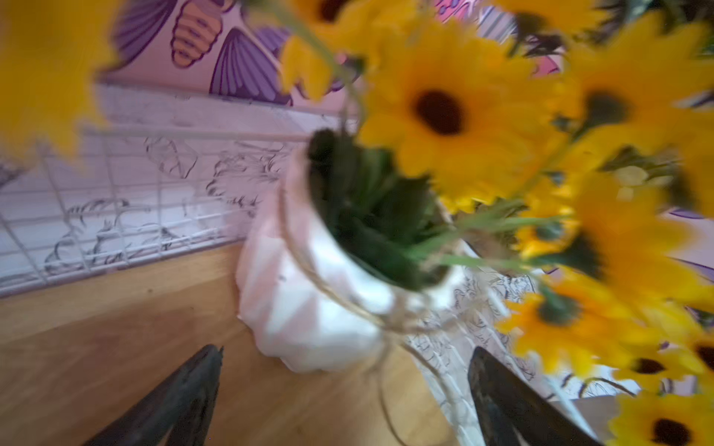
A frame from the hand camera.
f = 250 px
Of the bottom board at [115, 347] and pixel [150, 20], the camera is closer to the bottom board at [115, 347].
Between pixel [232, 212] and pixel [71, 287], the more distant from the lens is pixel [232, 212].
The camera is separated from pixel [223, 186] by 0.18m.
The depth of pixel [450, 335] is 0.21m.
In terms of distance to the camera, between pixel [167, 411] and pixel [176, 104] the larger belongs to pixel [176, 104].
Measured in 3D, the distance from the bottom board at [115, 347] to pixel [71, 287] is 0.03m.
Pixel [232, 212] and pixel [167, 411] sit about 0.12m from each other.
